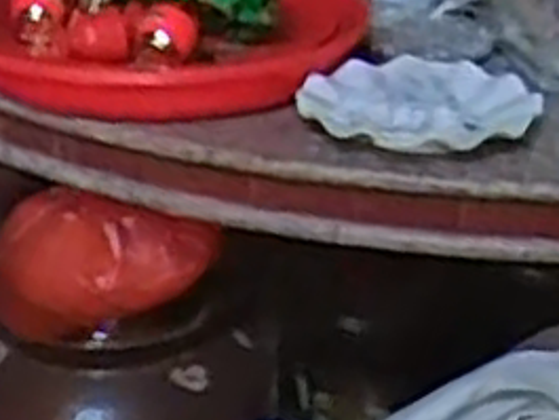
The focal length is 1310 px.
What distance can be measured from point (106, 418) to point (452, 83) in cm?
44.2

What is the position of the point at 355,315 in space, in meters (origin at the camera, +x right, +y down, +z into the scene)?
(0.084, 0.117, 1.445)

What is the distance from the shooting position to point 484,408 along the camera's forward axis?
1.16 meters

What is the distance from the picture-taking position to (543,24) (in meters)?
1.09

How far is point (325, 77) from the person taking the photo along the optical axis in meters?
1.05

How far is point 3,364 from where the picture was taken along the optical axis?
1.26 metres

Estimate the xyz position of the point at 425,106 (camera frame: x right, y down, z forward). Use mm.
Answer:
(115, -81, 1027)

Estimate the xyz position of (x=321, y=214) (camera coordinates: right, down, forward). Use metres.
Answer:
(0.032, 0.003, 0.978)

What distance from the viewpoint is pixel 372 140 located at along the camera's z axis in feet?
3.22

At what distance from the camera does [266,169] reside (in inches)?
38.56

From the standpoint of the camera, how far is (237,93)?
1.04 m

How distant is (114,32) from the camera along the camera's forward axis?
106.8 cm

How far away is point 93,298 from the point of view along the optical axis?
1182 mm

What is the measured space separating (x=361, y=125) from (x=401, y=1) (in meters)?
0.28
